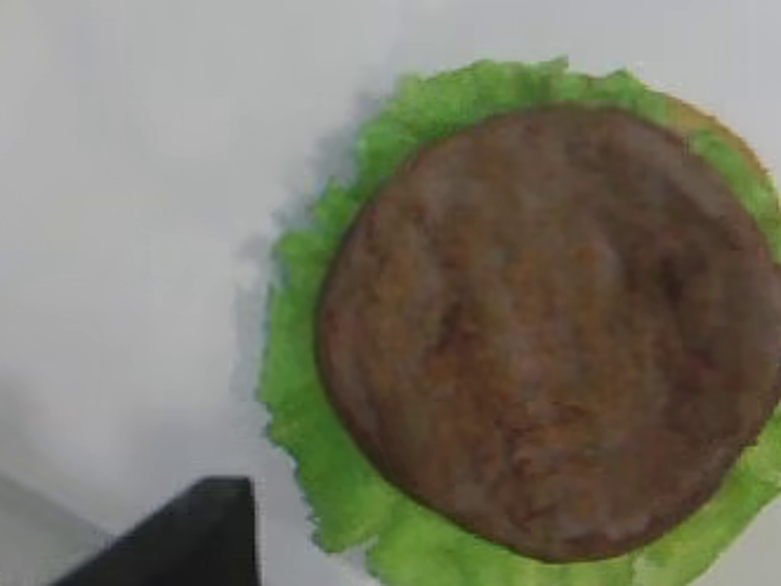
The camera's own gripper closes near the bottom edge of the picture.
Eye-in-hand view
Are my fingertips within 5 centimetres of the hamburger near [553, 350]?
Nope
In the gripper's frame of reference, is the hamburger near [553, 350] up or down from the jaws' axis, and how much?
Down 2.1 centimetres
